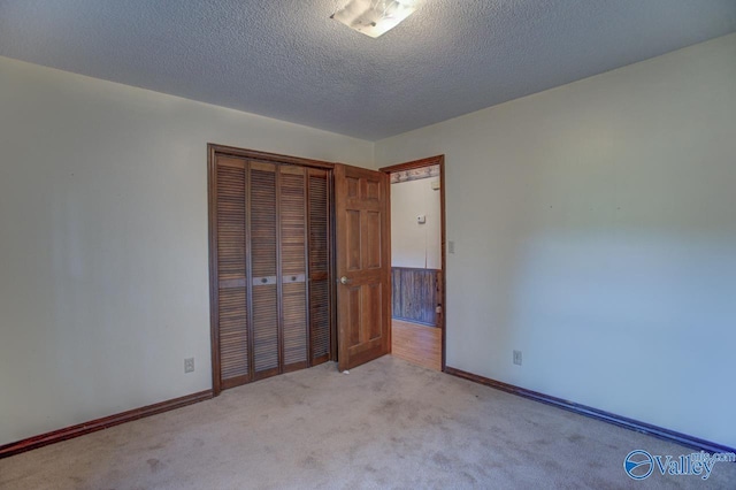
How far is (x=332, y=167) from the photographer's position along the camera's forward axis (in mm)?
3729

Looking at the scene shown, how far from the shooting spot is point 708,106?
82.7 inches

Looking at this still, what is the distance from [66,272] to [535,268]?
3.46 meters

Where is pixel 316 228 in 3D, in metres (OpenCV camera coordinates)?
(-0.55, -0.18, 3.73)

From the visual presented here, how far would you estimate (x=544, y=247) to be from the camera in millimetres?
2803

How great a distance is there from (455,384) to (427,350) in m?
1.08

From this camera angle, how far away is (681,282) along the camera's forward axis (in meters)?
2.21

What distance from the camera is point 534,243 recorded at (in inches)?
112

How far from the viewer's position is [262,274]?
332 cm

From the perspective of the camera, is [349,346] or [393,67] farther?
[349,346]

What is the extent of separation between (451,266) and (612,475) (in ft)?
6.30

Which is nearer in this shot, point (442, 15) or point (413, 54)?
point (442, 15)

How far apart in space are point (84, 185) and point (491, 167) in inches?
126

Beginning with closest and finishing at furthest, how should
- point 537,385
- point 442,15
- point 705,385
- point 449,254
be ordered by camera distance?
point 442,15, point 705,385, point 537,385, point 449,254

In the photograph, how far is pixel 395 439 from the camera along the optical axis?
228 centimetres

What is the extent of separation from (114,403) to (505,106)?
3.87 metres

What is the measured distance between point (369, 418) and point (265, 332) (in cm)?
134

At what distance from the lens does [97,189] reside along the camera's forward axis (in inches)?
97.3

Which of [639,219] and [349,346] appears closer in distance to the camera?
[639,219]

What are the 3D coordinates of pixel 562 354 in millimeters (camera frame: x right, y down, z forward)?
(1520, 856, 2703)

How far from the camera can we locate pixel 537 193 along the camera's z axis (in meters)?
2.84

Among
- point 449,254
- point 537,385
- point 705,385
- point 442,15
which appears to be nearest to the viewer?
point 442,15

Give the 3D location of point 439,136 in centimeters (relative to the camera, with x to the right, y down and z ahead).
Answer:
(73, -110, 352)
